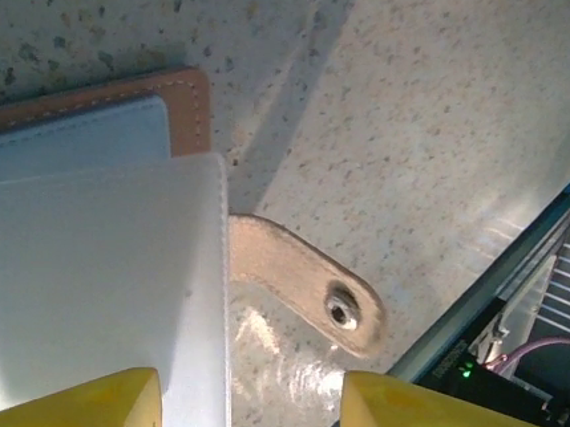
Who's closer to the camera, the open card holder at (17, 235) or the surface at (510, 349)?

The open card holder at (17, 235)

How far away does the surface at (68, 249) sit from the point where this was shot?

3.8 inches

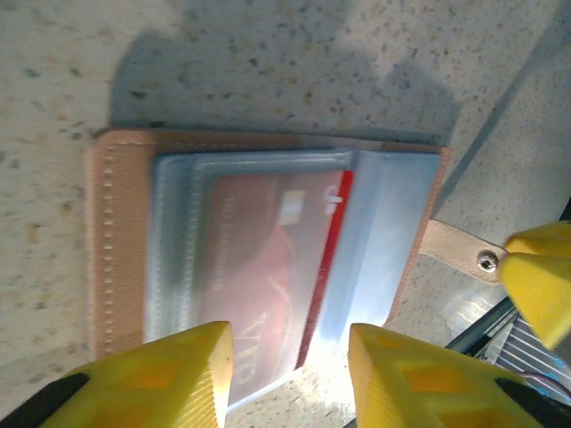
Who's closer to the camera, the sleeved red card at (268, 258) or the card holder at (115, 250)?

The card holder

How far away does the surface at (412, 99) sit from the point where this was shot?

5.7 inches

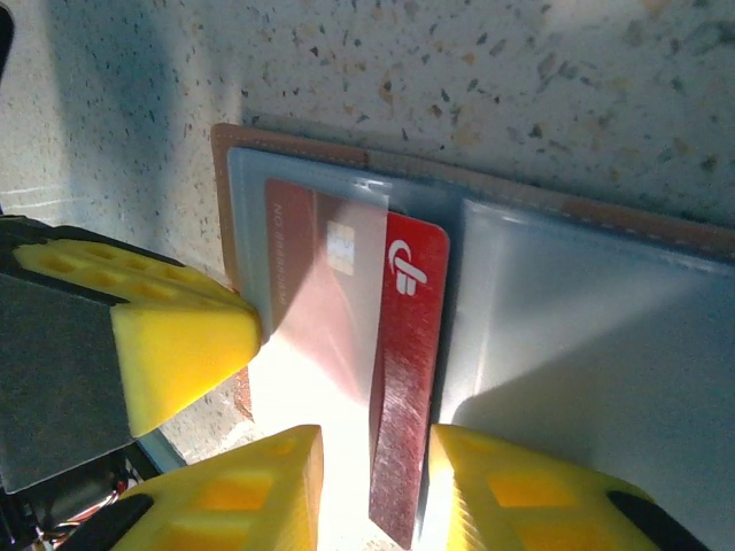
How far away does the surface at (13, 319) sit from the point where this was shot?

3.9 inches

